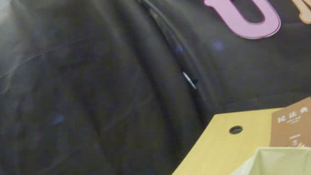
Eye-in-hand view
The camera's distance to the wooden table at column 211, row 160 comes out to 52.9 centimeters.
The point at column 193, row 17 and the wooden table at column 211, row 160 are 77.0 centimeters apart.
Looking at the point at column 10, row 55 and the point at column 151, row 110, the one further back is the point at column 151, row 110.
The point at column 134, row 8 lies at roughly 90.6 centimeters from the camera.
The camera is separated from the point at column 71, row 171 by 49.4 centimeters.
